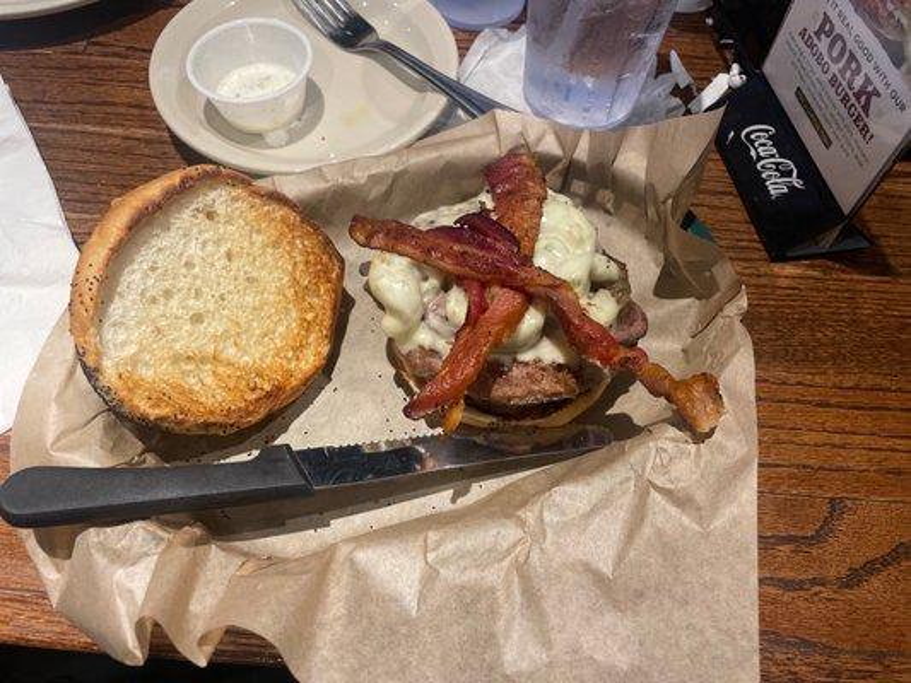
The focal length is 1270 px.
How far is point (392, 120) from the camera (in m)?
0.619
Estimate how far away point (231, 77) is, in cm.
62.0
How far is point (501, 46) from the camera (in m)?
0.649
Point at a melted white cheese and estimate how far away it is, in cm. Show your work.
Location: (448, 303)
Edge pixels: (380, 303), (617, 267)
Apparent span = sqrt((617 - 380)^2 + (303 - 267)^2) = 240 px
True span ≈ 9.8 cm
Distance from the camera = focal length * true span / apparent span = 1270 * 9.8 / 240 = 51.9 cm
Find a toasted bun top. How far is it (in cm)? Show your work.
Location: (204, 303)
Edge pixels: (81, 357), (330, 245)
Apparent span = sqrt((330 - 81)^2 + (357 - 245)^2) = 273 px
True span ≈ 11.4 cm
Distance from the camera = focal length * true span / apparent span = 1270 * 11.4 / 273 = 53.0 cm
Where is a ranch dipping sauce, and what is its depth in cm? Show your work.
Location: (255, 81)
Edge pixels: (216, 87), (294, 74)
Apparent span = sqrt((294 - 216)^2 + (87 - 74)^2) = 79 px
True span ≈ 3.9 cm
Distance from the camera = focal length * true span / apparent span = 1270 * 3.9 / 79 = 62.7 cm
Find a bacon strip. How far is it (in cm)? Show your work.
Location: (564, 306)
Edge pixels: (356, 217), (722, 408)
Apparent span = sqrt((722 - 356)^2 + (408 - 217)^2) = 413 px
True span ≈ 16.1 cm
Distance from the camera = focal length * true span / apparent span = 1270 * 16.1 / 413 = 49.5 cm
